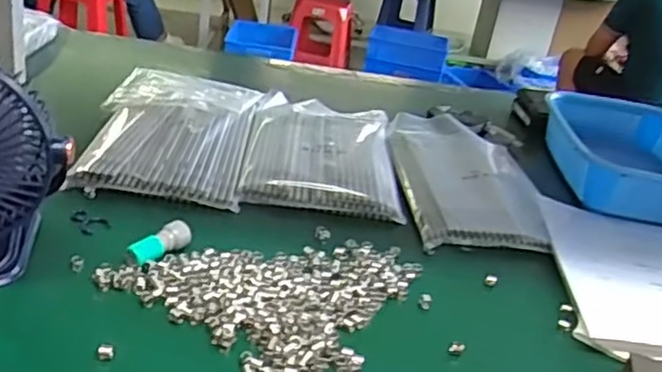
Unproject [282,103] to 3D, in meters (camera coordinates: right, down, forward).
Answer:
(-0.071, -0.121, 0.991)

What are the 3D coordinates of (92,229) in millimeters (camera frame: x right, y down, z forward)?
(-230, 42, 650)

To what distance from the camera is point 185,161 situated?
30.10 inches

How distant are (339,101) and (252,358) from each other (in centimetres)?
65.1

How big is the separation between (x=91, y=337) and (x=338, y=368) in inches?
7.50

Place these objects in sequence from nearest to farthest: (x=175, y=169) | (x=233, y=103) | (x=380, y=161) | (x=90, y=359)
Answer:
1. (x=90, y=359)
2. (x=175, y=169)
3. (x=380, y=161)
4. (x=233, y=103)

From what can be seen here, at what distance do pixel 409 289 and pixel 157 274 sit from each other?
229mm

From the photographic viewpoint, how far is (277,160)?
0.816 metres

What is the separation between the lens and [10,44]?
2.451 ft

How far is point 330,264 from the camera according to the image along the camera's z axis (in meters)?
0.643

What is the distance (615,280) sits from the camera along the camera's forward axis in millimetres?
703

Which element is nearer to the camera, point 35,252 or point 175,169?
point 35,252

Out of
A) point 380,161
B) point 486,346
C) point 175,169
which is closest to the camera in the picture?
point 486,346

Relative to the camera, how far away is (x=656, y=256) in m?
0.772

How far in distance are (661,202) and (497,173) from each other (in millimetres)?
207

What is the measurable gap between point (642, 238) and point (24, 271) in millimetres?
681

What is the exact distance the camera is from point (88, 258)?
60.0 cm

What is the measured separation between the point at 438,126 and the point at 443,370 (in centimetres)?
50.0

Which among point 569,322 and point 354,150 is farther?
point 354,150

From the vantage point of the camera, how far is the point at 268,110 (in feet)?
3.132

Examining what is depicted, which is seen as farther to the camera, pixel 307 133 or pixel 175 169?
pixel 307 133

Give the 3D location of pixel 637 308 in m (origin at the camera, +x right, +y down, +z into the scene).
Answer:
(0.292, 0.117, 0.643)

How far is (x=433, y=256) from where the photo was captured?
2.304ft
